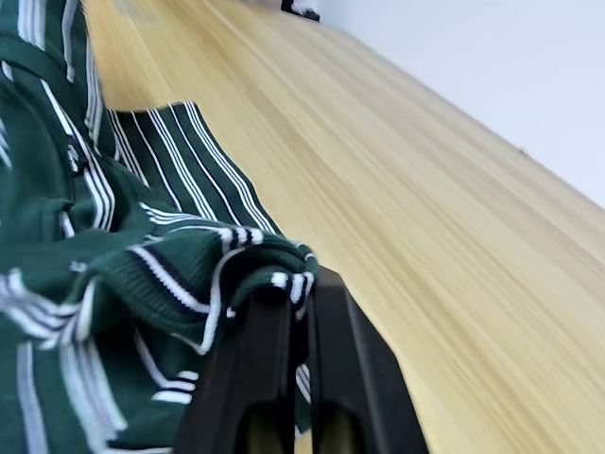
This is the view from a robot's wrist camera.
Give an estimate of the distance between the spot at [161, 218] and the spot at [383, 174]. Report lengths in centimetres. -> 25.2 centimeters
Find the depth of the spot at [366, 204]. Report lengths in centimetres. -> 28.6 centimeters
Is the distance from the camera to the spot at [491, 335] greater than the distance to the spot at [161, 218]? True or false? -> true
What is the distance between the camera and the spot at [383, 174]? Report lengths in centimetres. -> 33.9 centimeters
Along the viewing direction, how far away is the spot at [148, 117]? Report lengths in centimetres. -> 26.5 centimeters
